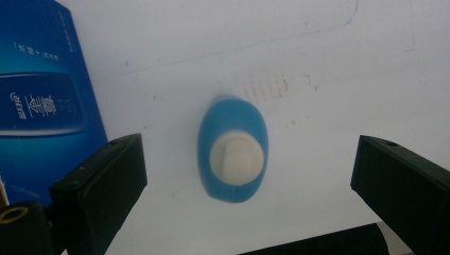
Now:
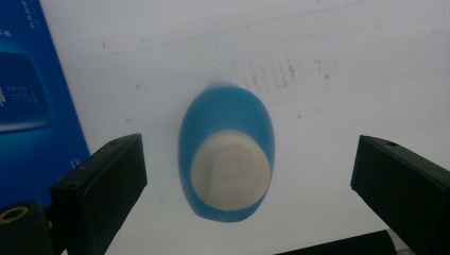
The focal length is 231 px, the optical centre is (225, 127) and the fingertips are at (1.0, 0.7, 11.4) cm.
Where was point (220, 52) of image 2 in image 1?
[224, 68]
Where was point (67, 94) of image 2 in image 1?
[95, 105]
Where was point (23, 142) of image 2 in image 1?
[66, 144]
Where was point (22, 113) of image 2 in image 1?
[66, 120]
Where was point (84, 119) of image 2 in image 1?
[108, 126]
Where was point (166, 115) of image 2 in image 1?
[178, 121]
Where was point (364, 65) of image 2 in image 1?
[348, 78]
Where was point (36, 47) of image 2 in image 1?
[74, 67]
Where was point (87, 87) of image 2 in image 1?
[111, 99]
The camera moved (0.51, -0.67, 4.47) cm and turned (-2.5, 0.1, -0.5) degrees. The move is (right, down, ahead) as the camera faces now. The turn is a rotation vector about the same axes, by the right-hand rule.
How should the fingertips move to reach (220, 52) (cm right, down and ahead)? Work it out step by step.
In image 1: (224, 68)
Lens distortion: small
Corrected for the turn = (224, 68) rotated by (2.5, -0.1, 0.5) degrees = (224, 57)
Shift in y = 57 - 52 = 5 px, too small to triangulate
Depth ≈ 27.7 cm
Right of the camera = (x - centre x) × depth / focal length = (220 - 225) × 27.7 / 231 = -0.6 cm
Down from the camera = (y - centre y) × depth / focal length = (52 - 127) × 27.7 / 231 = -9.0 cm
Offset = (right, down, depth) - fingertips = (-0.6, -9.0, 27.7) - (1.0, 0.7, 11.4) = (-1.6, -9.7, 16.3) cm
Between the fingers? no
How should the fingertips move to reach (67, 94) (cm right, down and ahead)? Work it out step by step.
In image 1: (95, 105)
Lens distortion: small
Corrected for the turn = (95, 105) rotated by (2.5, -0.1, 0.5) degrees = (94, 94)
Shift in x = 94 - 67 = 27 px
Pixels from centre = 94 - 225 = -131 px
Depth = (focal length × move right - pixels from centre × move ahead) / shift = (231 × 0.51 - (-131) × 4.47) / 27 = (117.81 - (-585.57)) / 27 = 703.38 / 27 = 26.1 cm
Right of the camera ≈ -18.0 cm
Down from the camera ≈ -3.9 cm
Offset = (right, down, depth) - fingertips = (-18.0, -3.9, 26.1) - (1.0, 0.7, 11.4) = (-19.0, -4.6, 14.7) cm
Between the fingers? no
